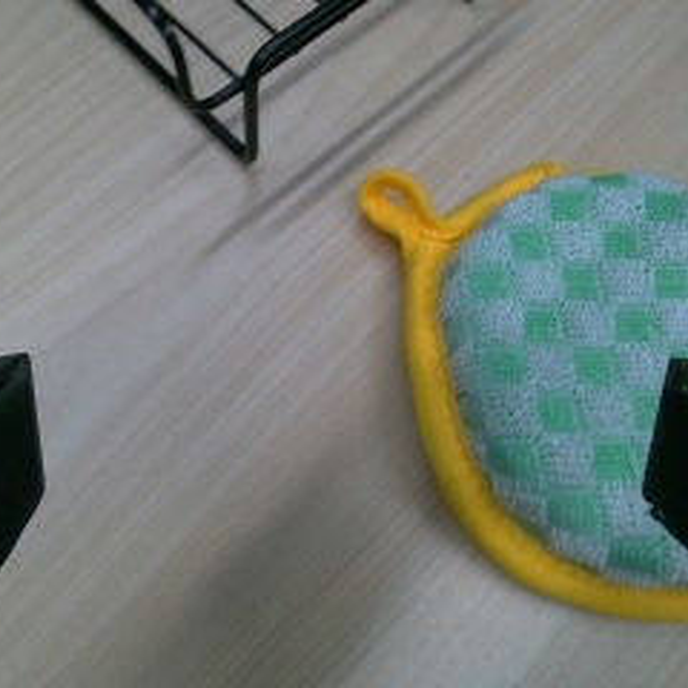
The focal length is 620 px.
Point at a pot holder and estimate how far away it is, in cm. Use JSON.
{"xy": [591, 276], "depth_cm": 15.6}
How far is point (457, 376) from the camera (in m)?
0.152
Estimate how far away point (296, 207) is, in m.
0.190
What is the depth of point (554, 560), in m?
0.148
